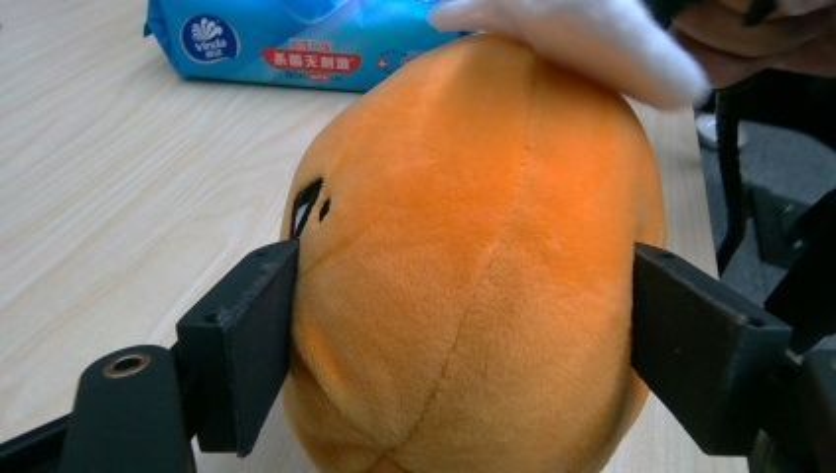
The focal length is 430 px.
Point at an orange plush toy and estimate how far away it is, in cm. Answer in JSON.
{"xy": [474, 202], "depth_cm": 7.3}
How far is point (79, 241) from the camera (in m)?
0.196
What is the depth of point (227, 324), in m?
0.063
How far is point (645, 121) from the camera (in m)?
0.298
